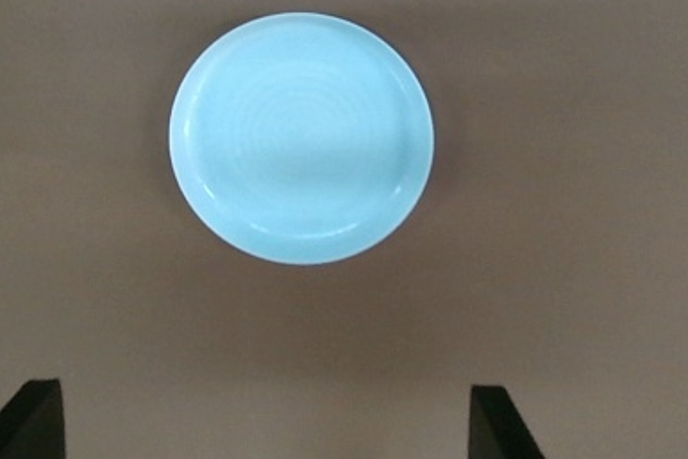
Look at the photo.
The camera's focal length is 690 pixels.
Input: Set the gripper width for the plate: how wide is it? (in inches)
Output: 7.3 inches.
